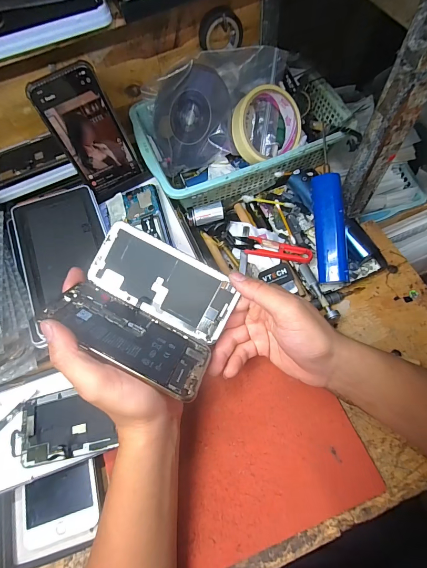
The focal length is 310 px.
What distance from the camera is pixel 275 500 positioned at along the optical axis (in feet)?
0.980

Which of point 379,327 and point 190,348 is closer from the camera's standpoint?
point 190,348

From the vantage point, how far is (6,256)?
0.362m

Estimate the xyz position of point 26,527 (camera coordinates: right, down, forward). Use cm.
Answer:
(-18.5, 24.1, 30.3)

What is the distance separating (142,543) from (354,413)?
23.4cm

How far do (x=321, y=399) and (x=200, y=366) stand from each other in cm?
15.1

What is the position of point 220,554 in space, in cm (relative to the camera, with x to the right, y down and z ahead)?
(0.6, 25.2, 28.5)

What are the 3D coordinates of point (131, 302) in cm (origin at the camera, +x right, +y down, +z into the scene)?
(-7.9, 1.8, 29.8)

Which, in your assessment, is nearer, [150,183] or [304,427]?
[304,427]

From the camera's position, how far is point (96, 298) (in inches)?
11.23

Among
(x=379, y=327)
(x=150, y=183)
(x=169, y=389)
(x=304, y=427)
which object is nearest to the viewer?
(x=169, y=389)

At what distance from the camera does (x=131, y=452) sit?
240 millimetres

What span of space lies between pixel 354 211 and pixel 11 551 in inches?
21.23

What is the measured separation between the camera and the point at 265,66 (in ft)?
1.319

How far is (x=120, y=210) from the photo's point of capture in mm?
394

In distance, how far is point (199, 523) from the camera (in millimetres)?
296

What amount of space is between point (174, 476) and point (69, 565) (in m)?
0.158

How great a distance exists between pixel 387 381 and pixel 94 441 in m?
0.285

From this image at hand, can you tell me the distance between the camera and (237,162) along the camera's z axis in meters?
0.440

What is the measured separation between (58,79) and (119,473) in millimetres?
391

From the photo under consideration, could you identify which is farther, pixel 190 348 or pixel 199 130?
pixel 199 130

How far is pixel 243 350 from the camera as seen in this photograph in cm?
31.6

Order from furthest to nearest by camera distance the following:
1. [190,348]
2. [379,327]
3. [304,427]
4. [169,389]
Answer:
[379,327] > [304,427] > [190,348] > [169,389]
